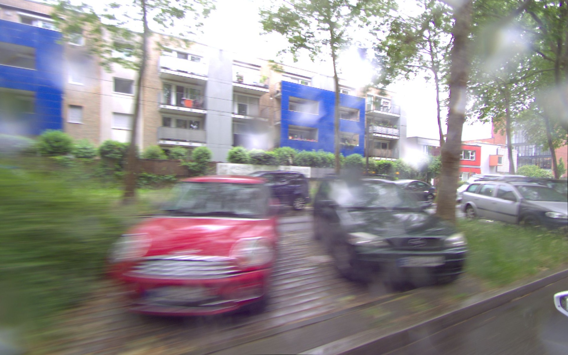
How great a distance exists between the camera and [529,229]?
617 centimetres

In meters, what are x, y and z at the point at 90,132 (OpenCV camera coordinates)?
(-14.91, -3.44, 22.23)

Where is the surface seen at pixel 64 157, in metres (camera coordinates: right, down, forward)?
(-13.33, -1.28, 17.50)

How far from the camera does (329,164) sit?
2842 cm

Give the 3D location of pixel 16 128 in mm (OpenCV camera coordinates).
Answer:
(-17455, -3187, 18840)

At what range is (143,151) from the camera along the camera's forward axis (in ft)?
74.8

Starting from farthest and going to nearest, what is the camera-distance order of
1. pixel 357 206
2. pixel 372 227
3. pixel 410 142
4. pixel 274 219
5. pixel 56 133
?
1. pixel 410 142
2. pixel 56 133
3. pixel 357 206
4. pixel 274 219
5. pixel 372 227

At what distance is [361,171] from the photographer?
3095 centimetres

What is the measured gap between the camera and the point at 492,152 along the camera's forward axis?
165 feet

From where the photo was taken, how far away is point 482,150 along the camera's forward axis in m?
50.5

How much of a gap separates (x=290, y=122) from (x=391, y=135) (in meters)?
15.2

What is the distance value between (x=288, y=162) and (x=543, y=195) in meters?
19.5

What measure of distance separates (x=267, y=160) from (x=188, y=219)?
2108 cm

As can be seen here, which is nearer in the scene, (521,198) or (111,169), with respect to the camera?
(521,198)

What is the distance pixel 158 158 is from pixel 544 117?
3704 centimetres

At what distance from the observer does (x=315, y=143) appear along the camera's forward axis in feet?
102

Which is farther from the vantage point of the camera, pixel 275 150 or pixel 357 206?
pixel 275 150

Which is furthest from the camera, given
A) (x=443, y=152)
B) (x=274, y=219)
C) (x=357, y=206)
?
(x=443, y=152)

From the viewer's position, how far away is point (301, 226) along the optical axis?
8.17 m

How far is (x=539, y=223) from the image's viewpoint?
7440 mm

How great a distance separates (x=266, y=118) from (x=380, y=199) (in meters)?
23.3

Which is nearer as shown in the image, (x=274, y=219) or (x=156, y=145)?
(x=274, y=219)

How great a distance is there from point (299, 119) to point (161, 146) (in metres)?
13.5
